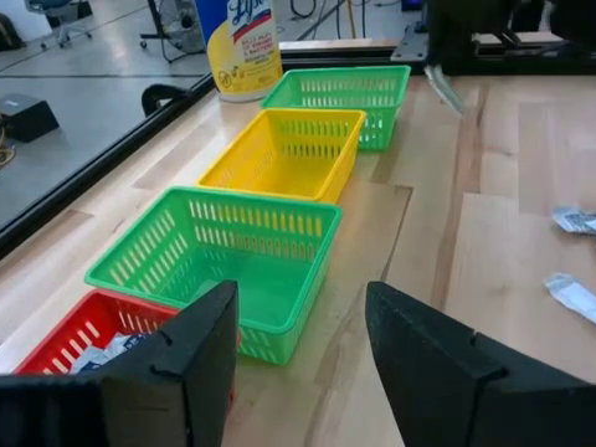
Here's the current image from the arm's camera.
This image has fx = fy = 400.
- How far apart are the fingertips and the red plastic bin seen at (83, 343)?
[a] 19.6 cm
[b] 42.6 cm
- a
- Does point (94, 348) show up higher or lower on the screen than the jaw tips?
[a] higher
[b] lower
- b
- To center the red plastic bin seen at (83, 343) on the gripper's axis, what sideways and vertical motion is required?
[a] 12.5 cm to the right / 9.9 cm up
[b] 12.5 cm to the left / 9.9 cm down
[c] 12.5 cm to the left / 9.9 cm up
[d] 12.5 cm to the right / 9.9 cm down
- b
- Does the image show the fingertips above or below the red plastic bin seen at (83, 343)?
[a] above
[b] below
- a
